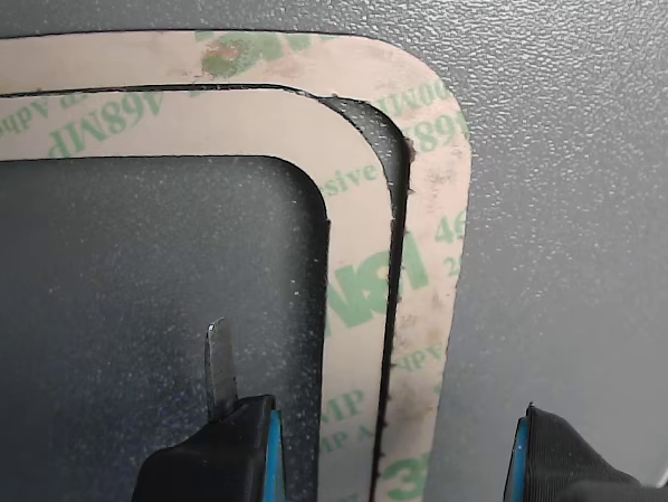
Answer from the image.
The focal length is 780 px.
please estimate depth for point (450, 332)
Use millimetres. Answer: about 152 mm
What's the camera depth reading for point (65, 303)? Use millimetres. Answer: about 142 mm
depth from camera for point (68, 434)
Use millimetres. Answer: about 154 mm
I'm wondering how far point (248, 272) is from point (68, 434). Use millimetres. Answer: about 56 mm
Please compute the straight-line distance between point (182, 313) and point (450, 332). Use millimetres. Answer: about 53 mm
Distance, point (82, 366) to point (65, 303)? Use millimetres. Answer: about 14 mm
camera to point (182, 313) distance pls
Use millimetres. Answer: about 145 mm
